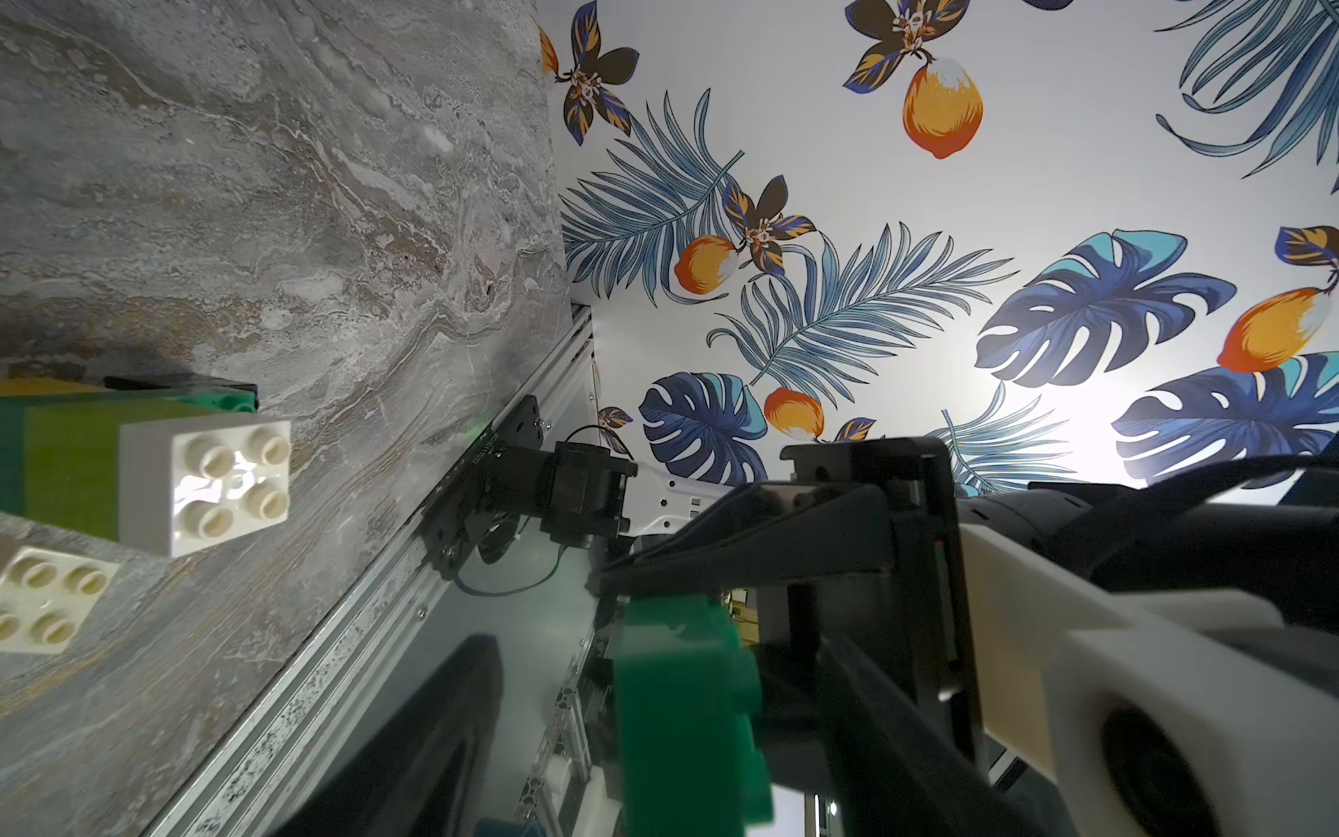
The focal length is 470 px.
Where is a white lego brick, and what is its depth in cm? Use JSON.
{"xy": [202, 469], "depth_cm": 12.9}
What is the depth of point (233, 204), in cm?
23.0
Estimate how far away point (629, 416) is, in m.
0.791
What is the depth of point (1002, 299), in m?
0.573
